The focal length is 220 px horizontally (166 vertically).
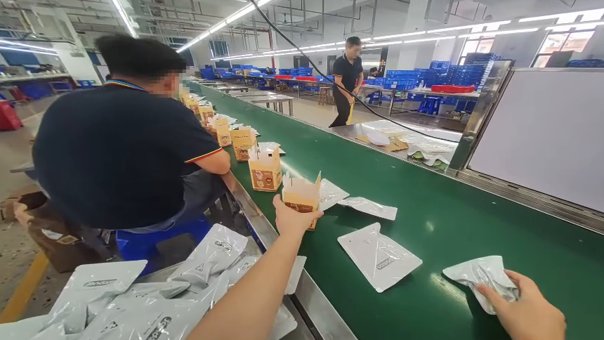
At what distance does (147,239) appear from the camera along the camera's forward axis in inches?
37.87

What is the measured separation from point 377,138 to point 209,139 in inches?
30.41

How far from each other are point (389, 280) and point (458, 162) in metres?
0.61

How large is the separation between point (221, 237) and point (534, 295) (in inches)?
20.69

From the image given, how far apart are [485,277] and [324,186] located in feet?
1.36

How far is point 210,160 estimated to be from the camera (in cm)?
75.2

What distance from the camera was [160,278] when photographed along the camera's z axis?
0.46 metres

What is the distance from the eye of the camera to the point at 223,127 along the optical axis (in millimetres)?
1052

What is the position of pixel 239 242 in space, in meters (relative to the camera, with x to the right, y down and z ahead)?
(-0.117, 0.182, 0.458)

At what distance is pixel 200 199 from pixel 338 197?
65.7cm

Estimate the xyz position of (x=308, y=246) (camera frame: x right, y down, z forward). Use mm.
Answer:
(17, 217, 502)

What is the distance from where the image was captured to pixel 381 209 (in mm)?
561

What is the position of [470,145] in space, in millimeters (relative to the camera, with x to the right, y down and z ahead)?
(563, -110, 686)

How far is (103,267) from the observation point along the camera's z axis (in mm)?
461

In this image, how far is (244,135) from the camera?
2.772ft

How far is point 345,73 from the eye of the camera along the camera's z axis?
245.7 cm

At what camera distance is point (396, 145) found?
3.351 feet
